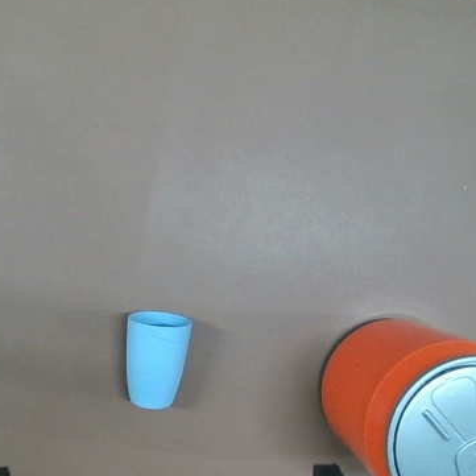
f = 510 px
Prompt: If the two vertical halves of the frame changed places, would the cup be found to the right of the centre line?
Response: yes

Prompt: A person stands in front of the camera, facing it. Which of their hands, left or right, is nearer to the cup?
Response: right

